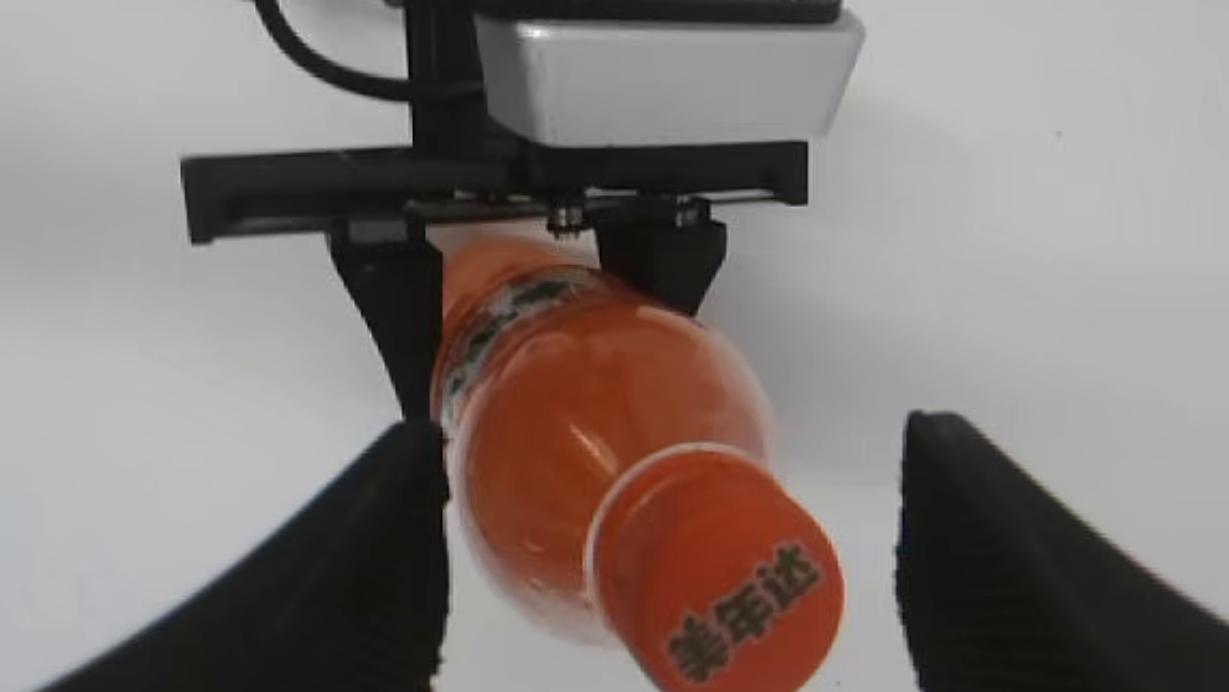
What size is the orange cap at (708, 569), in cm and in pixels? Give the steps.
True size ≈ 3.4 cm
Opposite edges: (633, 476), (800, 684)
Size in the image = √((800 - 633)² + (684 - 476)²) = 267 px
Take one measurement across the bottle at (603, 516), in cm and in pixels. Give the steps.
True size ≈ 5.8 cm
Opposite edges: (543, 621), (711, 331)
Size in the image = √((711 - 543)² + (621 - 331)²) = 335 px
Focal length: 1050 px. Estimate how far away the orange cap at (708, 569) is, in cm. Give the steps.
Depth = focal length × true size / size in the image = 1050 × 3.4 / 267 = 13.4 cm
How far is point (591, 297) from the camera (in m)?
0.209
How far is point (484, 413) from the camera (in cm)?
18.1
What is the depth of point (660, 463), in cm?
14.4
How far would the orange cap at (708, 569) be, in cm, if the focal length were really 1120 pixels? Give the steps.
Depth = focal length × true size / size in the image = 1120 × 3.4 / 267 = 14.3 cm
